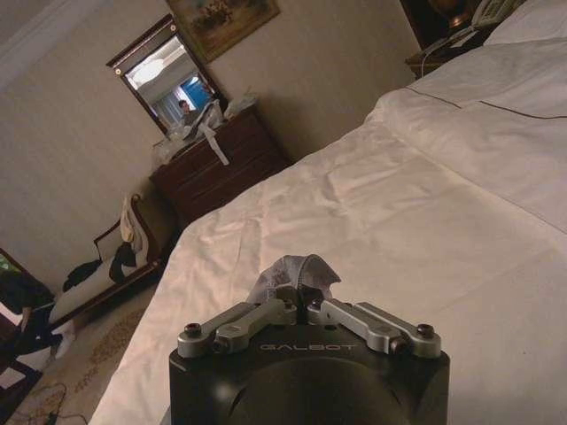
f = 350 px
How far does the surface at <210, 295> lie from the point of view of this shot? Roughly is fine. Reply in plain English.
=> In camera coordinates, the surface at <210, 295> has a depth of 3 feet.
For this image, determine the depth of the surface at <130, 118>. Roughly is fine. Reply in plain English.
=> The surface at <130, 118> is at a depth of 11 feet.
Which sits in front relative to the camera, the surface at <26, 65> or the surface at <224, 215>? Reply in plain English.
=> Of the surface at <26, 65> and the surface at <224, 215>, the lower depth value goes to the surface at <224, 215>.
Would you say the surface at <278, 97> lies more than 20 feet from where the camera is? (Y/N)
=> N
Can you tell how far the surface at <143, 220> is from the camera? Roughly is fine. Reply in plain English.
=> The estimated depth of the surface at <143, 220> from the camera is 10 feet.
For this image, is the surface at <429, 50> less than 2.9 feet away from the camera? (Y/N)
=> N
